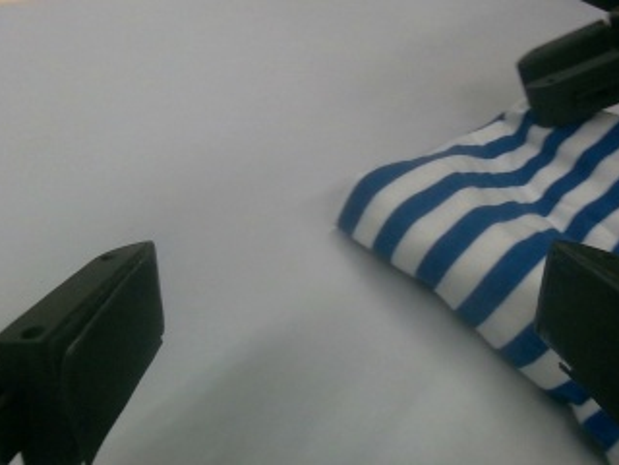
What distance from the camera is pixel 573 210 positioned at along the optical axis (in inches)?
7.30

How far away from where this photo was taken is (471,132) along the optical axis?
227 mm

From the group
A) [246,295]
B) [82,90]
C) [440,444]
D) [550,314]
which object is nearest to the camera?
[550,314]

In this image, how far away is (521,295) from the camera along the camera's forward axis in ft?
0.433

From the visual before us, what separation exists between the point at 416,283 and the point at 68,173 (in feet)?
0.491

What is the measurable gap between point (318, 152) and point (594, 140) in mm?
128

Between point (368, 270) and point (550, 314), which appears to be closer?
point (550, 314)

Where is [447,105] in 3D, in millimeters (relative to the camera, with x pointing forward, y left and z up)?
(243, -80, 73)

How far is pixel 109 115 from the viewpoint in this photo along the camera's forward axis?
20.1cm

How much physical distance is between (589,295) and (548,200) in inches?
5.10

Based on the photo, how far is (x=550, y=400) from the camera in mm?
141

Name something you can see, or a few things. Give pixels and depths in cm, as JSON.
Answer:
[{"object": "cloth", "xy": [513, 212], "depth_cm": 16.3}]

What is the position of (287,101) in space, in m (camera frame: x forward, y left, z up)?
(0.225, 0.012, 0.070)

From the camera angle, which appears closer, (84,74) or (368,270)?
(368,270)

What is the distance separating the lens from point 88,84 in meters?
0.214

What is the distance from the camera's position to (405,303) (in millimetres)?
156

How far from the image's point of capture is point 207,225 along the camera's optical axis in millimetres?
166

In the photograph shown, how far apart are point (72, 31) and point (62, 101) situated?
0.229 feet
